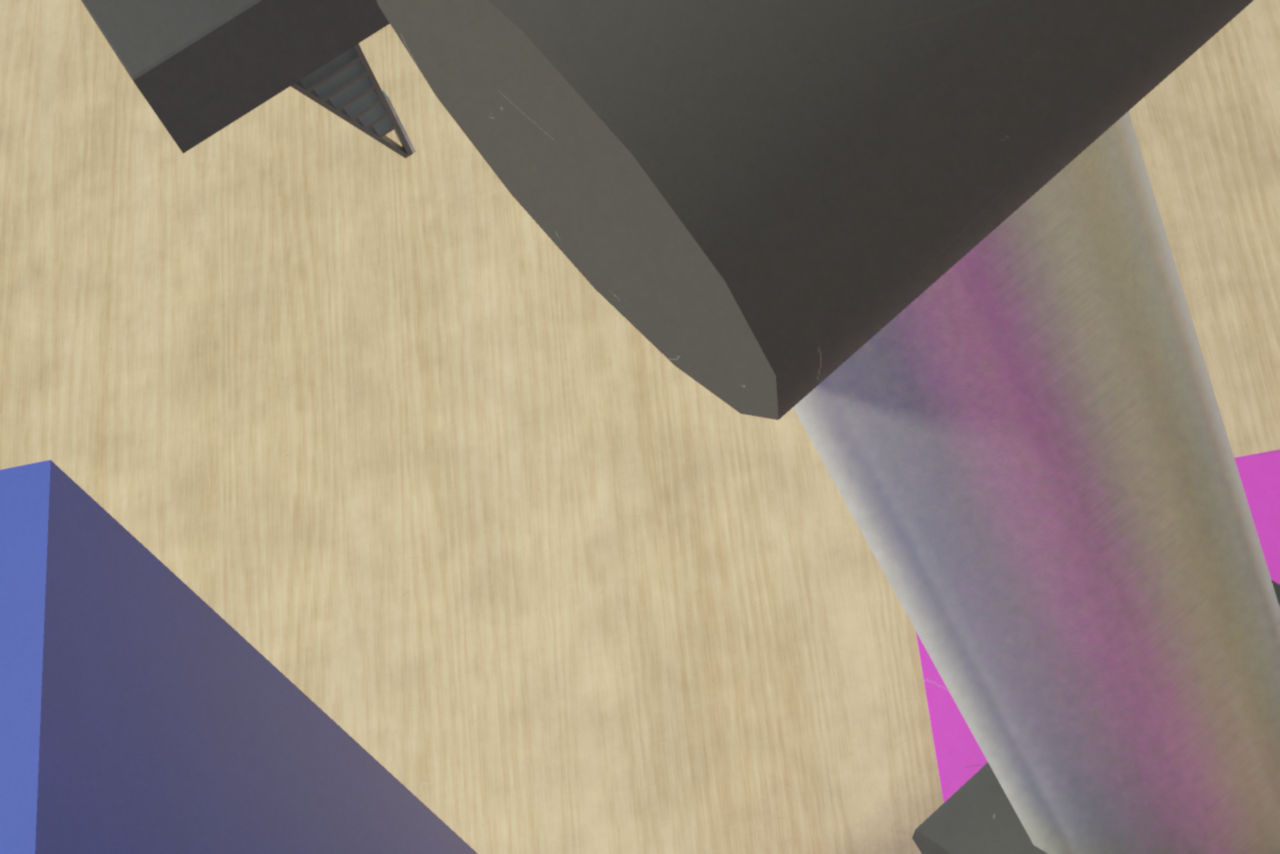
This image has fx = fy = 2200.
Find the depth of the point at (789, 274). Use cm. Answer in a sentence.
The point at (789, 274) has a depth from the camera of 31.0 centimetres.

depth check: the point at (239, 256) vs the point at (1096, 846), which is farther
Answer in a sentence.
Of the point at (239, 256) and the point at (1096, 846), the one with the larger depth is the point at (239, 256).

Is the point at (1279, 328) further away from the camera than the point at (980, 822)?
Yes.

